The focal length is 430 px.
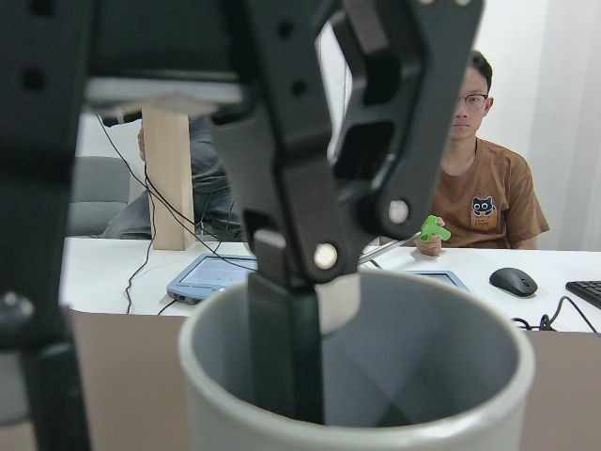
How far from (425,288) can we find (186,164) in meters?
1.160

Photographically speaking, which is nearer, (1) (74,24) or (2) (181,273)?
(1) (74,24)

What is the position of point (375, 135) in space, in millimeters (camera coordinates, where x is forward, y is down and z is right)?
(114, -23, 19)

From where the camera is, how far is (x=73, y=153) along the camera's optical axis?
72mm

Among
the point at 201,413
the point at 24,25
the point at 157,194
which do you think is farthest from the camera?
the point at 157,194

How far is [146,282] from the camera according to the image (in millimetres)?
1000

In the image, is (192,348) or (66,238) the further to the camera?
(192,348)

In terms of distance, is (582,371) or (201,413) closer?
(201,413)

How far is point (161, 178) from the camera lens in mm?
1184

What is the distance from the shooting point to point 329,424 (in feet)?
0.506

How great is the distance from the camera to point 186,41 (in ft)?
0.263

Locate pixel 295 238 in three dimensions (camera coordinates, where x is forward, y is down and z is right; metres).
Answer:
(0.095, 0.003, -0.001)

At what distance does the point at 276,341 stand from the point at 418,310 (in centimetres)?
5.6

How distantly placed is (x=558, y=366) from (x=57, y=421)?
1.802 feet

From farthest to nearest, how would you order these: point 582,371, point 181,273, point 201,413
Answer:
point 181,273, point 582,371, point 201,413

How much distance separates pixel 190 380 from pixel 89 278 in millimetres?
1041

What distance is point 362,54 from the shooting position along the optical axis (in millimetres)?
113

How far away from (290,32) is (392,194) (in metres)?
0.045

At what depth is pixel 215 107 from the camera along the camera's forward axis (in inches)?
3.57

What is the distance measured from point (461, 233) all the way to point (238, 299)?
140.1 cm

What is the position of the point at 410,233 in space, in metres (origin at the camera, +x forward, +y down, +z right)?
(0.113, 0.002, 0.028)

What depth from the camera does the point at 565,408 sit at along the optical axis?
42.5cm

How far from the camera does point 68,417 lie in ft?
0.267
